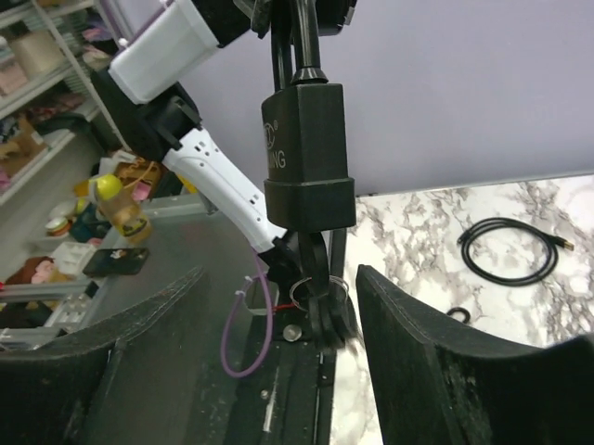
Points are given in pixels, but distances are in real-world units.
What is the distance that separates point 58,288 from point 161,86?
618mm

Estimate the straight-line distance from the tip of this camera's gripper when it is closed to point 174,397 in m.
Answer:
0.062

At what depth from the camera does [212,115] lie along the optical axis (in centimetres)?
74.7

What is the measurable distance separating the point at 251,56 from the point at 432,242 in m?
0.467

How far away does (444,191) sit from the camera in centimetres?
74.1

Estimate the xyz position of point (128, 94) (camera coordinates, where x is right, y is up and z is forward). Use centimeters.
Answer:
(-20.0, 15.3, 42.2)

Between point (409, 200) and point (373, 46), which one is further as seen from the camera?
point (409, 200)

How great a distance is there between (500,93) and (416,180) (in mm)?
230

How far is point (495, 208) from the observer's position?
0.673 meters

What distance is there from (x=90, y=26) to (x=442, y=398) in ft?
8.573

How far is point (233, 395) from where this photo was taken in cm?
53.4

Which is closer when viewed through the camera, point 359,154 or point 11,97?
point 359,154

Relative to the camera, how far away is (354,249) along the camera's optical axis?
68.7 centimetres

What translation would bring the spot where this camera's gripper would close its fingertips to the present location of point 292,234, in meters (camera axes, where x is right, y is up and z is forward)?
(-0.004, 0.006, 0.389)

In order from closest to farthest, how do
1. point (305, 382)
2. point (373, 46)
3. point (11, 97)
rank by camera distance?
point (305, 382) → point (373, 46) → point (11, 97)

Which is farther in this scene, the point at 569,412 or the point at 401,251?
the point at 401,251

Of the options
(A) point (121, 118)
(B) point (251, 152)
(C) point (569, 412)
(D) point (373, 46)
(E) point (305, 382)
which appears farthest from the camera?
(B) point (251, 152)

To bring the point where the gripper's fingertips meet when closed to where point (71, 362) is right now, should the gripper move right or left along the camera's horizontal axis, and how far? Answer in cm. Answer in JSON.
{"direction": "left", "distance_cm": 3.1}

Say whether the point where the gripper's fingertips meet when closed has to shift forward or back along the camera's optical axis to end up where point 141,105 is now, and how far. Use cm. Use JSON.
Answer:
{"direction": "forward", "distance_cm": 28.8}

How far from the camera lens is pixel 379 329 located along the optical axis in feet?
0.356

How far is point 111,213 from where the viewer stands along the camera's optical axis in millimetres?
817

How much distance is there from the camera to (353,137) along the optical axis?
2.443 feet

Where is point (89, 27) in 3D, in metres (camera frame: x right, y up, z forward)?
(-1.203, 1.131, 2.062)

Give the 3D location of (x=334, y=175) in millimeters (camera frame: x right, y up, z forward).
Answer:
(12, 17, 124)

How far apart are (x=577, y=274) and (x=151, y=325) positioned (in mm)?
638

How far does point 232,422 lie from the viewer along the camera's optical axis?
505 millimetres

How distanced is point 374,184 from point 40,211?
90.32 inches
